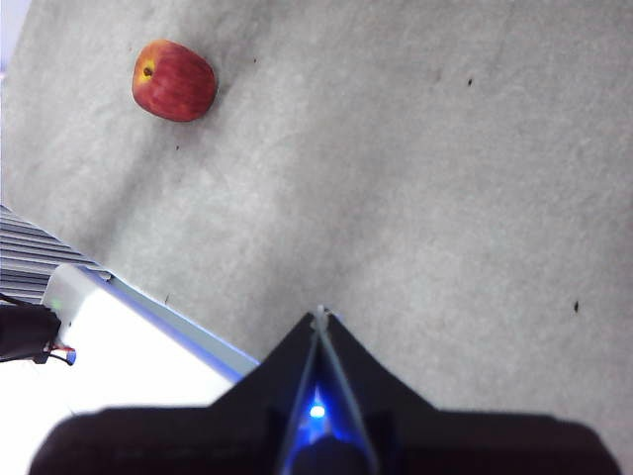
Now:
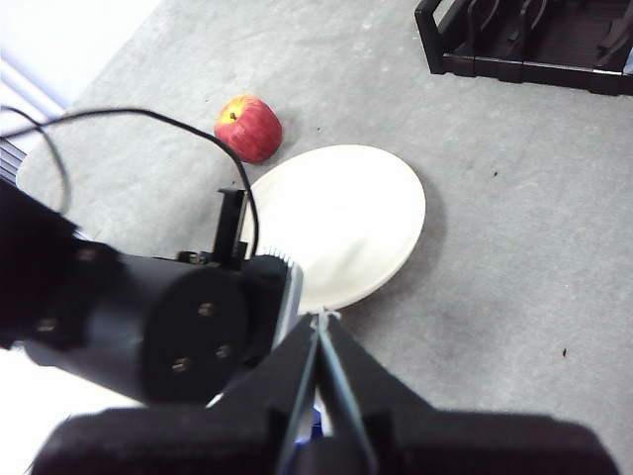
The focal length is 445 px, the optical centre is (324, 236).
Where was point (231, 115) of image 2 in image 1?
[146, 71]
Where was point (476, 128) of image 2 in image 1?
[438, 21]
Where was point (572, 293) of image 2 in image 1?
[580, 229]
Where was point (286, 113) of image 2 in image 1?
[215, 46]
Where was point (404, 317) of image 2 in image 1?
[385, 285]
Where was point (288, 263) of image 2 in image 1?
moved
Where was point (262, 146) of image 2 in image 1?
[193, 101]
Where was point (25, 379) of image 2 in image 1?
[37, 393]
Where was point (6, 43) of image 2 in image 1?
out of view
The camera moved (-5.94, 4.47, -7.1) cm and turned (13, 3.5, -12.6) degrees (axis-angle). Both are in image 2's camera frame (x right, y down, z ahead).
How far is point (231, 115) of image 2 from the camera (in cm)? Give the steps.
Match in image 1: (146, 71)
Lens distortion: small
Corrected for the turn = (146, 71) rotated by (-13, -3.5, 12.6) degrees = (155, 140)
Parallax in x = 155 − 231 = -76 px
Pixels from centre = 155 − 324 = -169 px
Depth = (focal length × move right − pixels from centre × move ahead) / parallax = (445 × (-5.94) − (-169) × (-7.1)) / (-76) = (-2643.3 − 1199.9) / (-76) = -3843.2 / (-76) = 50.6 cm
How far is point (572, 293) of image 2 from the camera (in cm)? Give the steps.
Match in image 1: (580, 229)
Lens distortion: small
Corrected for the turn = (580, 229) rotated by (-13, -3.5, 12.6) degrees = (538, 383)
Parallax in y = 383 − 293 = 90 px
Pixels from centre = 383 − 236 = 147 px
Depth = (focal length × move down − pixels from centre × move ahead) / parallax = (445 × 4.47 − 147 × (-7.1)) / 90 = (1989.15 − (-1043.7)) / 90 = 3032.85 / 90 = 33.7 cm
